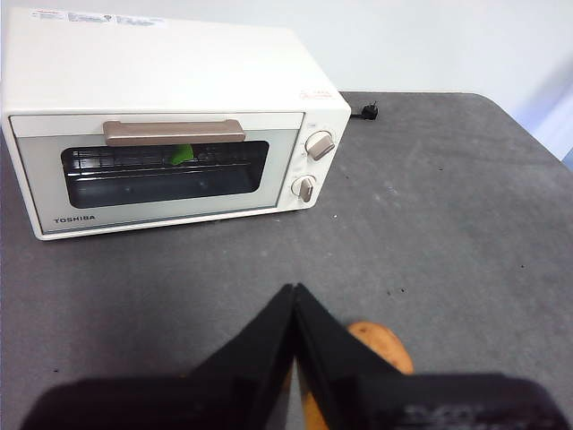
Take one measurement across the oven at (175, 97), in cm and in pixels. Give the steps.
True size ≈ 26.3 cm
Edge pixels: (167, 224), (181, 21)
Size in the image = √((181 − 167)² + (224 − 21)²) = 203 px
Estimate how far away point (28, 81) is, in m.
0.376
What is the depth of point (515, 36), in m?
1.039
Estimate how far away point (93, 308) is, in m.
0.463
